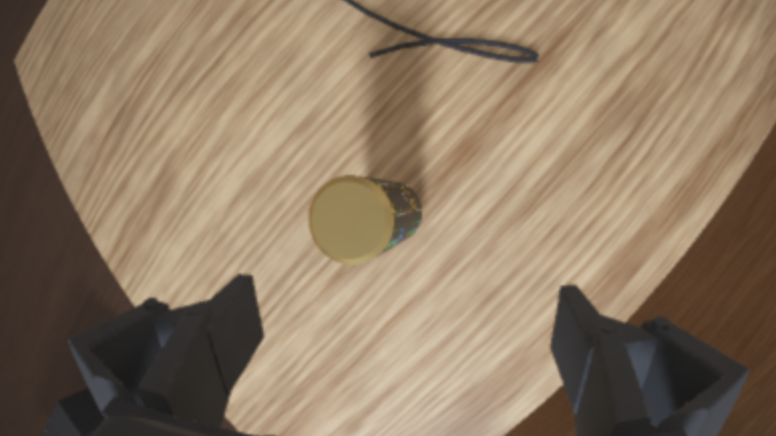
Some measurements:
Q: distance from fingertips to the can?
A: 4.8 inches
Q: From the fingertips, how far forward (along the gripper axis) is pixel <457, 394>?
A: 7.4 inches
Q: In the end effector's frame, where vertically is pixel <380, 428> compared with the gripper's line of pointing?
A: Down 10.3 inches
